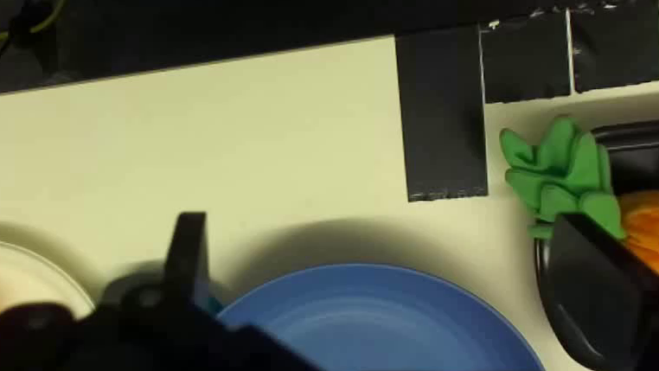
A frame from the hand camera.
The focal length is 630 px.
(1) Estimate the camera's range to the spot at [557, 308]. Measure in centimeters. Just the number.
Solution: 40.3
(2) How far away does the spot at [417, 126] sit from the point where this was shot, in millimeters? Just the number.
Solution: 408
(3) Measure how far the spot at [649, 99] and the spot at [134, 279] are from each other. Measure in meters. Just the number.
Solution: 0.342
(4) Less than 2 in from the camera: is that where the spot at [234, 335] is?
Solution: no
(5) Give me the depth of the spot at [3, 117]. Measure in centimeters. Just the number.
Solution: 40.5
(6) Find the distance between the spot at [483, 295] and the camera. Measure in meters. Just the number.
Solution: 0.433
